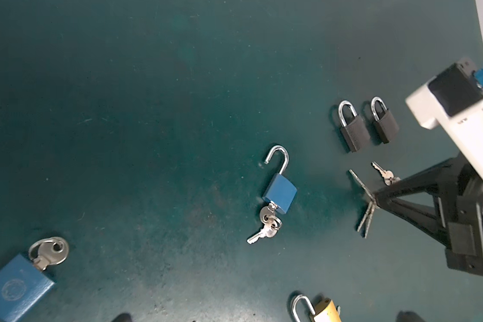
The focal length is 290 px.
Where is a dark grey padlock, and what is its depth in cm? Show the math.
Pixel: (354, 131)
Opposite edges: (340, 102), (362, 148)
Size in pixels = √((362 − 340)² + (148 − 102)²) = 51 px
True size ≈ 5.3 cm
Depth = focal length × true size ÷ size in pixels = 290 × 5.3 ÷ 51 = 30.1 cm
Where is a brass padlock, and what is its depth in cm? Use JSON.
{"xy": [325, 314], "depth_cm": 26.0}
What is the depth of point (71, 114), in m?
0.181
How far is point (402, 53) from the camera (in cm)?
40.7
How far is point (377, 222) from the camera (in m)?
0.330
